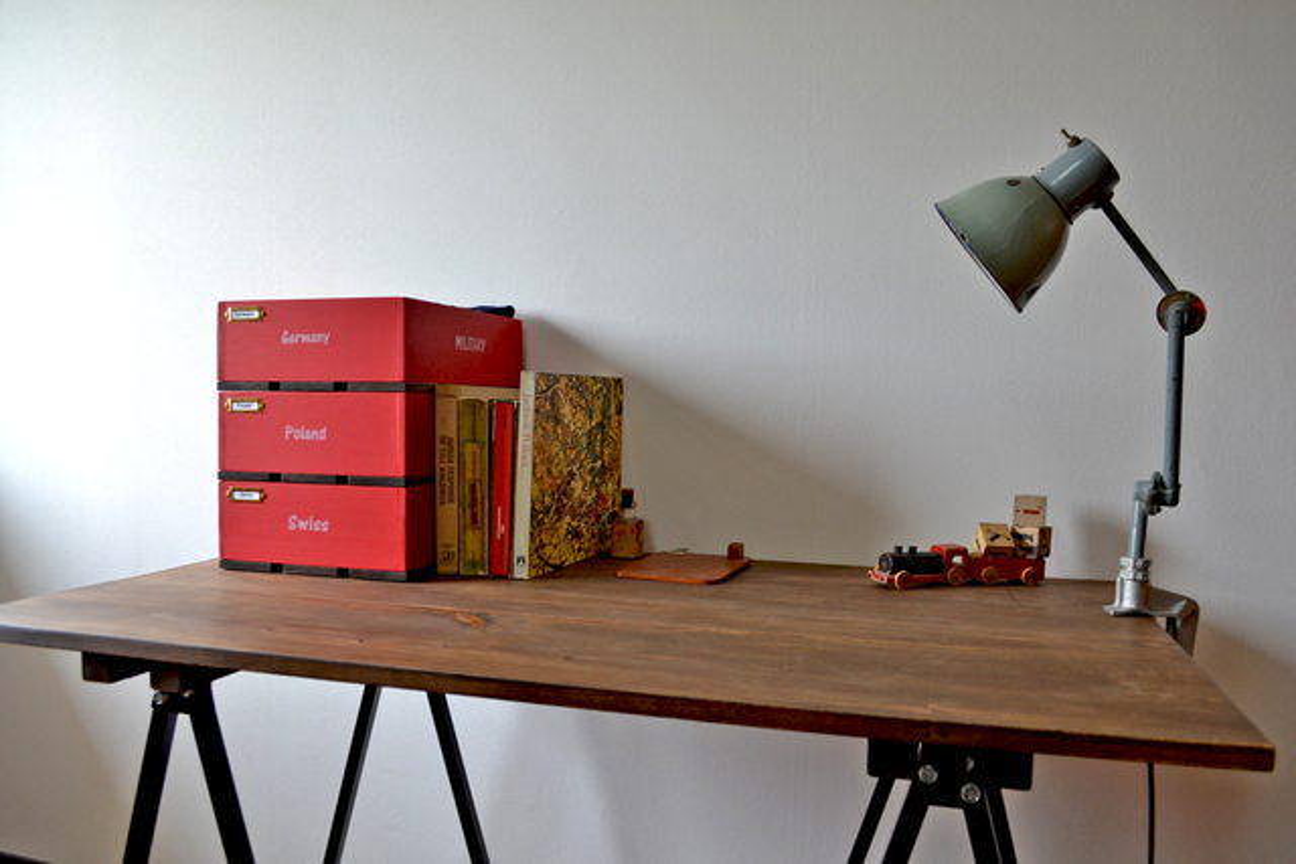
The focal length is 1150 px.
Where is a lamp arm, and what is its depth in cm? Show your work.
Location: (1167, 480)
Edge pixels: (1110, 201), (1171, 634)
Size in the image = √((1171 − 1110)² + (634 − 201)²) = 437 px
Real size ≈ 45.5 cm
Distance from the camera = focal length × real size / size in the image = 1150 × 45.5 / 437 = 119.7 cm
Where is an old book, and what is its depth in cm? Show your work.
Location: (565, 470)
Edge pixels: (551, 569), (578, 375)
Size in the image = √((578 − 551)² + (569 − 375)²) = 196 px
Real size ≈ 24.1 cm
Distance from the camera = focal length × real size / size in the image = 1150 × 24.1 / 196 = 141.4 cm
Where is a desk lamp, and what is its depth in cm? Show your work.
Location: (1025, 264)
Edge pixels: (1033, 179), (1191, 648)
Size in the image = √((1191 − 1033)² + (648 − 179)²) = 495 px
Real size ≈ 50.8 cm
Distance from the camera = focal length × real size / size in the image = 1150 × 50.8 / 495 = 118.0 cm
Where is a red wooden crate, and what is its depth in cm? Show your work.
Location: (367, 342)
Edge pixels: (217, 338), (521, 347)
Size in the image = √((521 − 217)² + (347 − 338)²) = 304 px
Real size ≈ 37.1 cm
Distance from the camera = focal length × real size / size in the image = 1150 × 37.1 / 304 = 140.3 cm
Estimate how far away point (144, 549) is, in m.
1.824
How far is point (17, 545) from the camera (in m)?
1.919
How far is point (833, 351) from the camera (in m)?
1.462
